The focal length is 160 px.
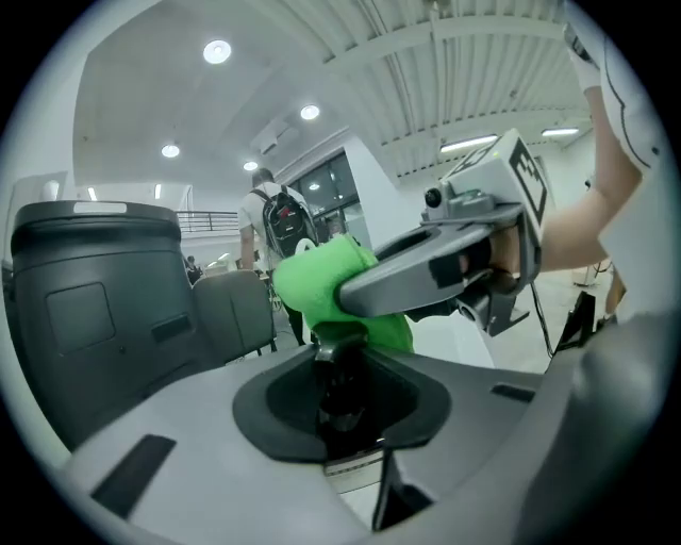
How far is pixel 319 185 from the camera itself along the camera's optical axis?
5411 mm

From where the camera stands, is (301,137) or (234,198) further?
(234,198)

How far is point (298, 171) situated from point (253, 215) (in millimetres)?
5291

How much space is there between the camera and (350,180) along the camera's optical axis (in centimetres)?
491.3

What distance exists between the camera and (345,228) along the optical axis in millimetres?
5455

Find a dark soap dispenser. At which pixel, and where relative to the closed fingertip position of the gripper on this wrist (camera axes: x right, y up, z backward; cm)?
(341, 386), offset (-0.6, -2.3, 2.3)

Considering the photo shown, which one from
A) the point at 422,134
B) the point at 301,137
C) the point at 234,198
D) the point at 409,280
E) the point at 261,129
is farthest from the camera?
the point at 234,198

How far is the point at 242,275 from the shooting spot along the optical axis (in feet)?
2.18

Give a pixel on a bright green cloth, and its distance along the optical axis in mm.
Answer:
[325, 286], 102 mm

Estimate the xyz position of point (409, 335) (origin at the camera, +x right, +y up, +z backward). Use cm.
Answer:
(5.3, -5.2, -10.7)

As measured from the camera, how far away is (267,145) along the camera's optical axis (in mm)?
3785

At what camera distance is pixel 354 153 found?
4373 mm

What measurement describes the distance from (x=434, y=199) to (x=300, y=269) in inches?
5.04

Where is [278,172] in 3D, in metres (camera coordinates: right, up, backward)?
(-2.184, 3.432, -5.232)

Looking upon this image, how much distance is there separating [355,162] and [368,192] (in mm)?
1052

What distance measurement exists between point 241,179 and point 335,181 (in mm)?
3682

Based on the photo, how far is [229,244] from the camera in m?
5.09

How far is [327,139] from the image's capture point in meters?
4.20

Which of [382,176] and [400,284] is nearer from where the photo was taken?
[400,284]
